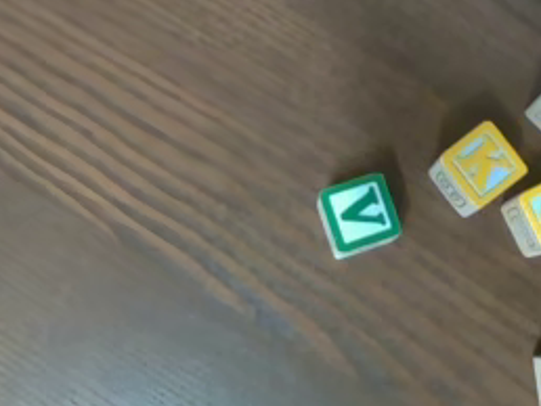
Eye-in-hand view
Input: width of the green-marked cube located at (x=359, y=216)? Tell me briefly.
Output: The true width of the green-marked cube located at (x=359, y=216) is 3.3 cm.
Input: From where this photo was taken, how far away is the green-marked cube located at (x=359, y=216)? Tell me briefly.
Output: In camera coordinates, the green-marked cube located at (x=359, y=216) has a depth of 30.5 cm.
